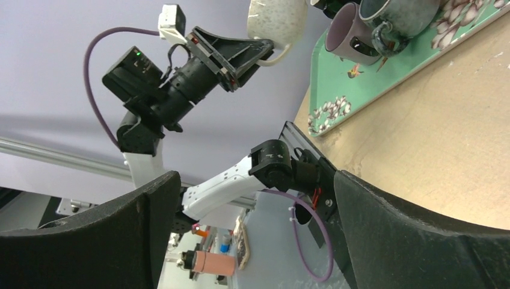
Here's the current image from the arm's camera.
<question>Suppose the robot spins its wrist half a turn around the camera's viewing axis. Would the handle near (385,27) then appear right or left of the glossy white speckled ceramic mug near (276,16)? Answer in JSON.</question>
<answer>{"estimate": "left"}</answer>
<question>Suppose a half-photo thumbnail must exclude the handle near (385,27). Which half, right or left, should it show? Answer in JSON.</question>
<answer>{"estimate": "left"}</answer>
